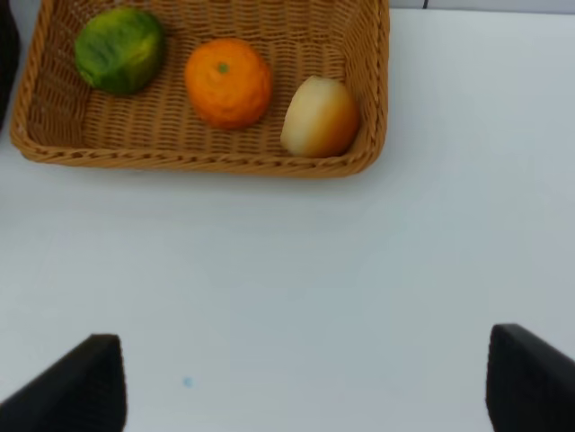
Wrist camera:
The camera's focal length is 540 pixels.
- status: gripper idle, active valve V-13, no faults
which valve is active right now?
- The active valve is V-13.
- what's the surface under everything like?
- It's a plain, smooth white surface.
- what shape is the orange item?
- It's round, like a ball.
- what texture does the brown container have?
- woven, wicker-like
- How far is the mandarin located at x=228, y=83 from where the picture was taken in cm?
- 43.9 centimetres
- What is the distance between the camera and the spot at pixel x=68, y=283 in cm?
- 45.7 centimetres
